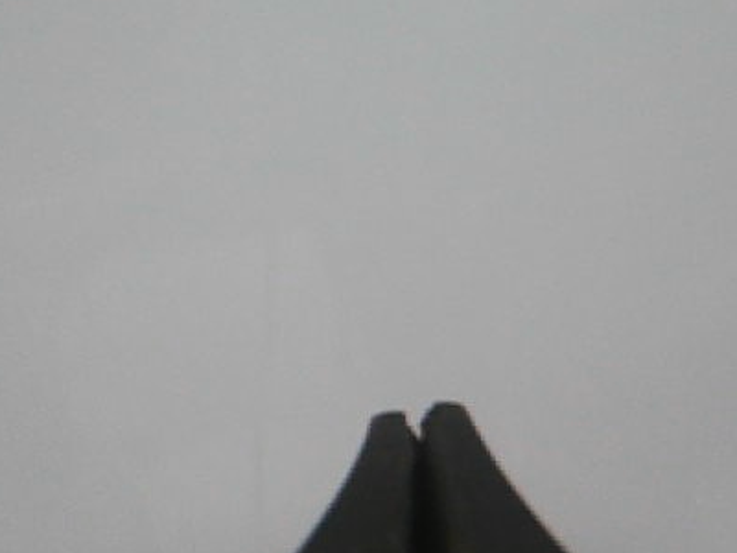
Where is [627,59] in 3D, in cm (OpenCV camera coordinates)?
(8.8, -7.3, 29.9)

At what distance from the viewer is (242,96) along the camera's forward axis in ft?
0.936

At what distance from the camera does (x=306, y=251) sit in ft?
0.959

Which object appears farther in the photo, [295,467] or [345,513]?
[295,467]

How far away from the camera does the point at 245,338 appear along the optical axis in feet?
0.962

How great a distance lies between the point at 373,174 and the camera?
0.959ft

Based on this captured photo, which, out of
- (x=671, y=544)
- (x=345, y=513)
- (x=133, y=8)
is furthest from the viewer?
(x=671, y=544)

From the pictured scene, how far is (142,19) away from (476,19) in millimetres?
105

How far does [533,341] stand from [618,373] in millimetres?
33

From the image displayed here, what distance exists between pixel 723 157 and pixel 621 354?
0.077 metres

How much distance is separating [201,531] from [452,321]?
0.106 m

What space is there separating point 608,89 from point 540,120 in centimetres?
2.6

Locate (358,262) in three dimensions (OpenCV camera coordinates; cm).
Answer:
(-0.3, -0.5, 29.5)

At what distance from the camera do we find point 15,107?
27.7cm

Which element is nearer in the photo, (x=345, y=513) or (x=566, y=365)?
(x=345, y=513)

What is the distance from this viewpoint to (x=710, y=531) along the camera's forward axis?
1.060 ft

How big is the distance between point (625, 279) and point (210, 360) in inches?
5.58

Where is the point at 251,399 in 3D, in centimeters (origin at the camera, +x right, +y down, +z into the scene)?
(-3.8, 3.9, 29.7)

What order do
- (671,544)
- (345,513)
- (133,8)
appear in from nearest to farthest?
(345,513)
(133,8)
(671,544)

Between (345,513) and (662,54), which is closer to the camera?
(345,513)

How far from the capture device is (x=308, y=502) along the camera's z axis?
304 mm

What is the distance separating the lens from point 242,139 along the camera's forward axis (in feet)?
0.939

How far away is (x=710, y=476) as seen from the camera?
320 mm
